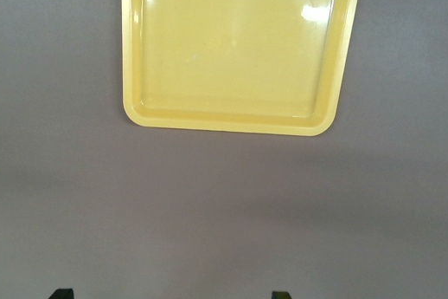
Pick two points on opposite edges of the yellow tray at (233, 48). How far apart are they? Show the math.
Actual size ~ 33.2 cm
Edges: (123, 51), (346, 51)
Apparent size = 346 - 123 = 223 px
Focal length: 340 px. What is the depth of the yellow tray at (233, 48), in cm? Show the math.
Depth = focal length * actual size / apparent size = 340 * 33.2 / 223 = 50.6 cm
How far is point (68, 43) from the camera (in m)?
0.52
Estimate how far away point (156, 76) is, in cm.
53.1
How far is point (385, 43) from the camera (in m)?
0.51
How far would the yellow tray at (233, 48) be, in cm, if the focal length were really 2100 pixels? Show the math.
Depth = focal length * actual size / apparent size = 2100 * 33.2 / 223 = 312.6 cm
